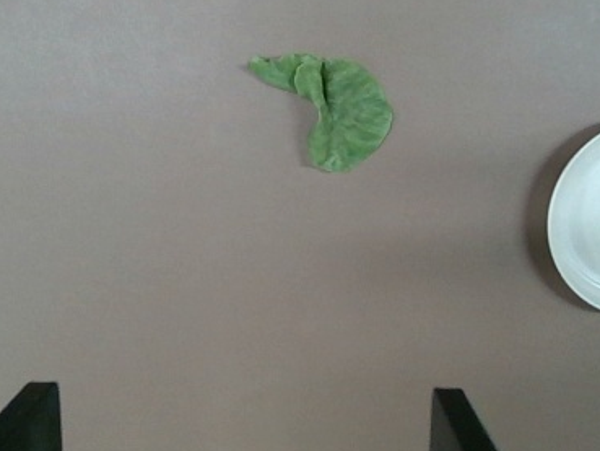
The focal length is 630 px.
The spot at (272, 253) — depth? Roughly is fine. Say it as you would aloud.

Six hundred forty millimetres

Work out how far the spot at (433, 10) is from the spot at (337, 194). Roughly is fine. Say it as you would aloud.

One hundred ninety-nine millimetres

Find the depth of the spot at (433, 10). Roughly is fine. Say it as you would aloud.

Five hundred eighty-nine millimetres

If you measured straight from the spot at (272, 253) to the spot at (187, 145) with a ruler, what would you get? Roughly is fine. Say it as you would aloud.

One hundred thirty-six millimetres

